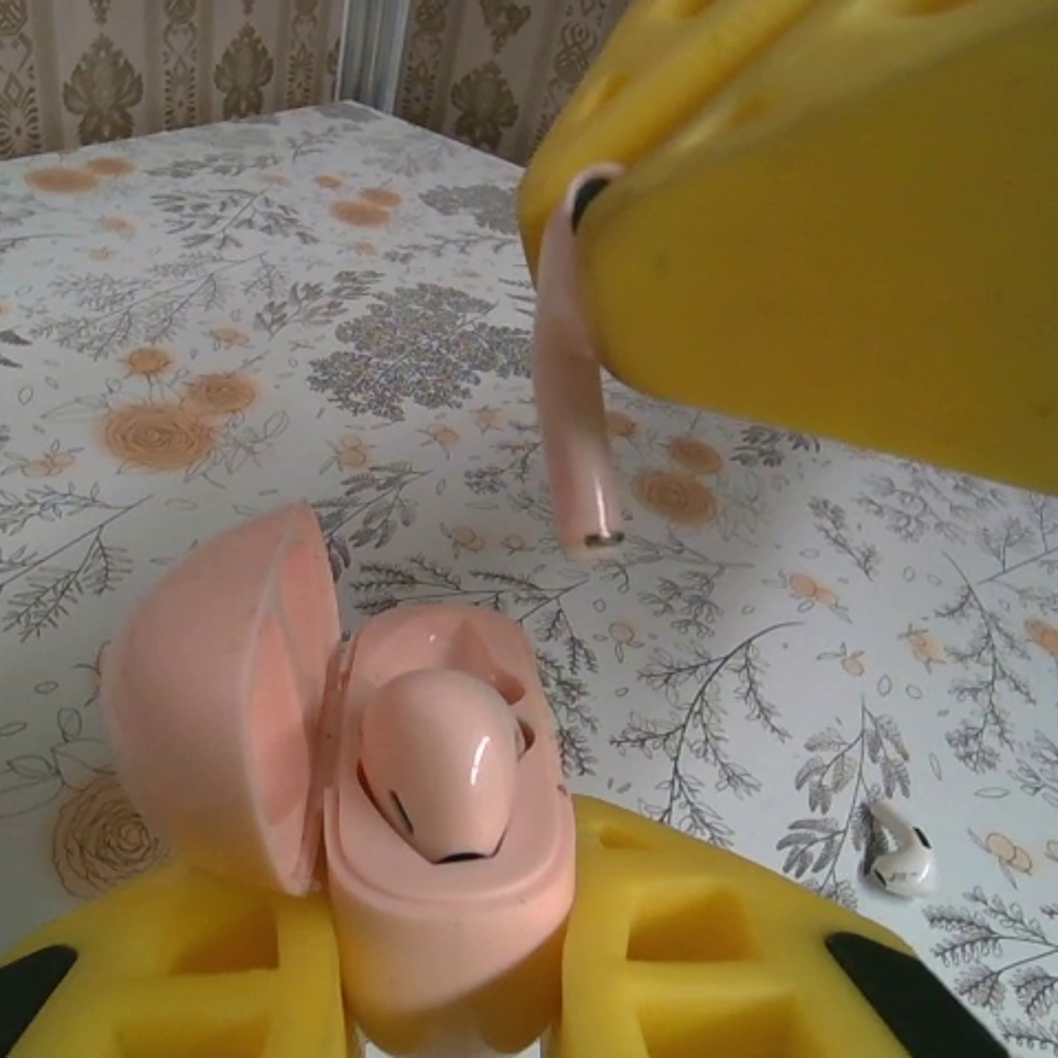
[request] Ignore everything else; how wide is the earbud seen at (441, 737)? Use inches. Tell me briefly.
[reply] The breadth of the earbud seen at (441, 737) is about 0.5 inches.
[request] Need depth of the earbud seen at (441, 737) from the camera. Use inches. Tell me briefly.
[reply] The camera sees the earbud seen at (441, 737) at a depth of 2.6 inches.
